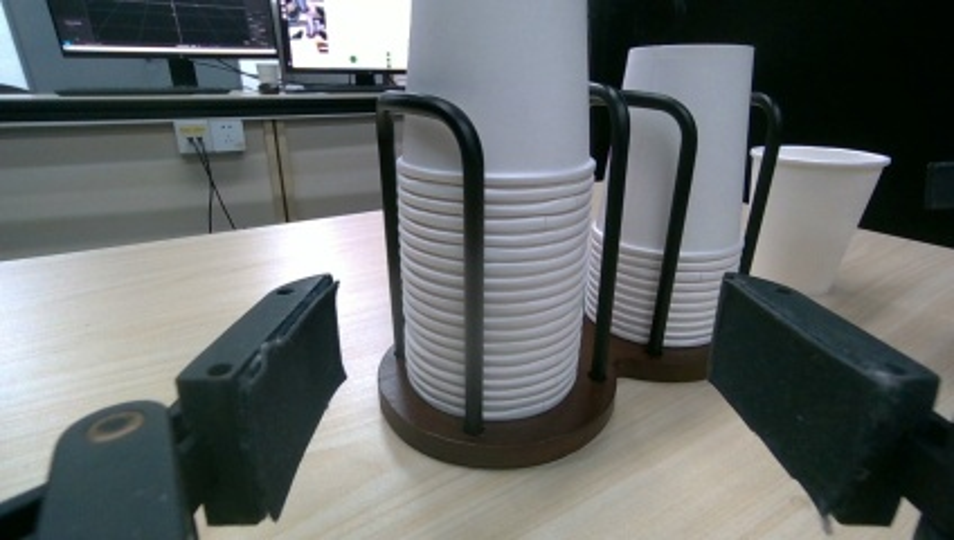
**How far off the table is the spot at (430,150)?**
About 11 cm

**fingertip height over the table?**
About 9 cm

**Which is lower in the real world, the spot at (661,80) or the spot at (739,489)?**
The spot at (739,489)

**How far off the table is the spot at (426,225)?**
About 9 cm

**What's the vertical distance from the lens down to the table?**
About 14 cm

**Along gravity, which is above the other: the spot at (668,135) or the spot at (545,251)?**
The spot at (668,135)

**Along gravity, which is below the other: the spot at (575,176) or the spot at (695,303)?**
The spot at (695,303)

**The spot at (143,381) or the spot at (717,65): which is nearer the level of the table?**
The spot at (143,381)

